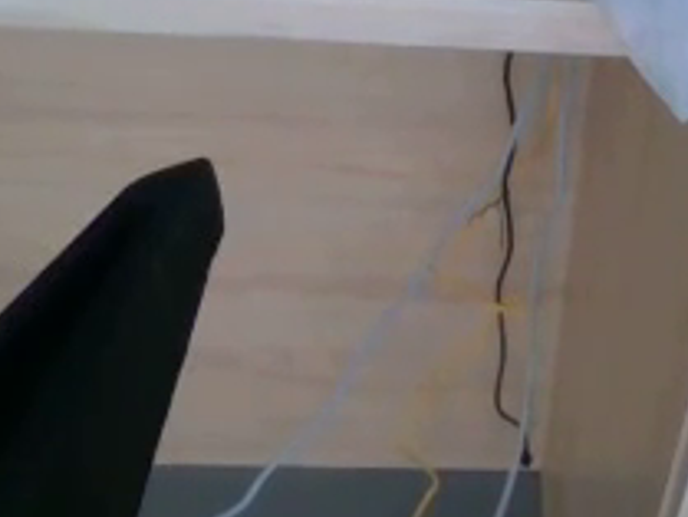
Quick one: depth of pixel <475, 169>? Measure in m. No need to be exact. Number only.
0.88
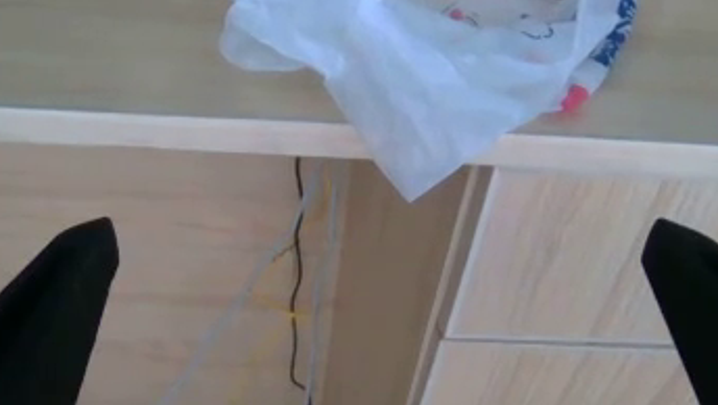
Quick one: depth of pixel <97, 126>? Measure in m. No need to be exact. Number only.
0.29
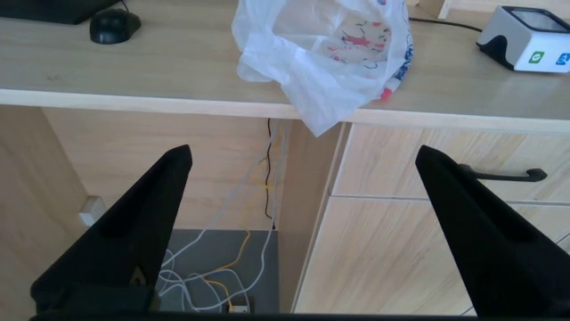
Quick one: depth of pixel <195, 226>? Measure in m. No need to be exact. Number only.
1.14
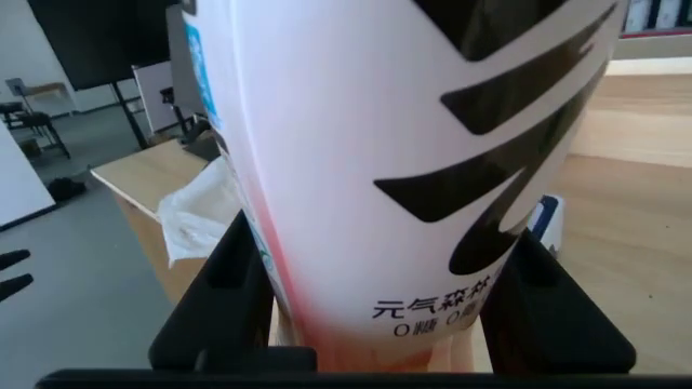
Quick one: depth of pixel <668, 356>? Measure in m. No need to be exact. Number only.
0.30
